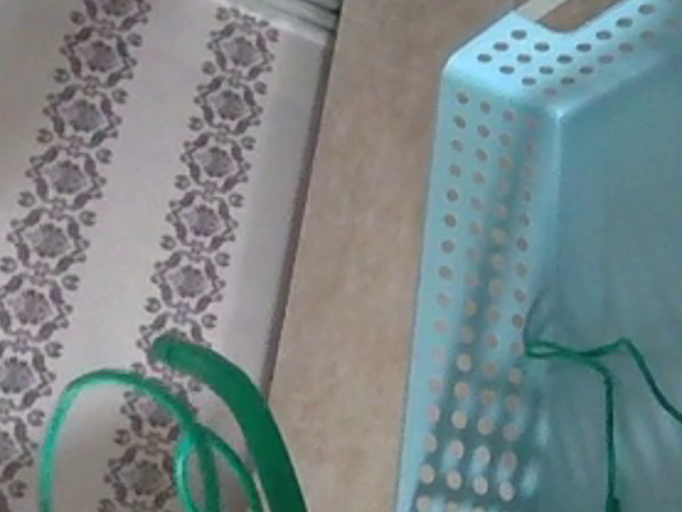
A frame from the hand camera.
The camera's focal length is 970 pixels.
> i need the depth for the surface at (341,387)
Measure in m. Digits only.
0.723
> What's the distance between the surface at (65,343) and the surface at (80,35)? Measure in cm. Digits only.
27.9
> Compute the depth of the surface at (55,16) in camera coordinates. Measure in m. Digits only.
0.859
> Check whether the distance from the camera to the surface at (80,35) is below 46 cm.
no
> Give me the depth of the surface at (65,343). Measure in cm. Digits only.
82.2
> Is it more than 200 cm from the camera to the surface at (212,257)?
no
